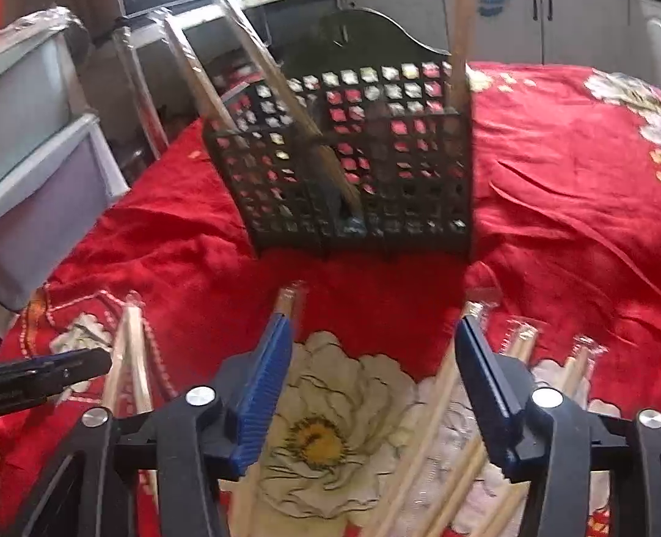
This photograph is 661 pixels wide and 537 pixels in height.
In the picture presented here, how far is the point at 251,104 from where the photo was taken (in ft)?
0.894

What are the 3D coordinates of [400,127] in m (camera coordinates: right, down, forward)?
(0.040, -0.081, 0.203)

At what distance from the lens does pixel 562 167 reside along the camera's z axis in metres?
0.270

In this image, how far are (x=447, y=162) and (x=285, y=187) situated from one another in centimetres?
10.8

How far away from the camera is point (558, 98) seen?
37.5 cm

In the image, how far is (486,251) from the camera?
0.759ft

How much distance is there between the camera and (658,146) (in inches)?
10.29

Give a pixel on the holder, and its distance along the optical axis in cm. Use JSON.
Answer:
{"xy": [358, 160], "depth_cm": 22.3}

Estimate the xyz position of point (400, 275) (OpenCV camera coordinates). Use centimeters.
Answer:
(4.5, 0.5, 24.2)

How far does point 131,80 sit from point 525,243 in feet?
1.904

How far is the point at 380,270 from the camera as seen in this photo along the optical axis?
0.817ft

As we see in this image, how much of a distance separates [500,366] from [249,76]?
900 millimetres

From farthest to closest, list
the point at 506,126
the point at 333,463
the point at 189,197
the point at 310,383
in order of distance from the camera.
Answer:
the point at 189,197, the point at 506,126, the point at 310,383, the point at 333,463

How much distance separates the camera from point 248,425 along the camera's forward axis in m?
0.077

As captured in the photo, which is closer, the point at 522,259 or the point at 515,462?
the point at 515,462

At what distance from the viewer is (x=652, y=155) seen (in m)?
0.253

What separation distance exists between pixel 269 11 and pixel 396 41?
5.065 feet

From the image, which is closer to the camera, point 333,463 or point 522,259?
point 333,463
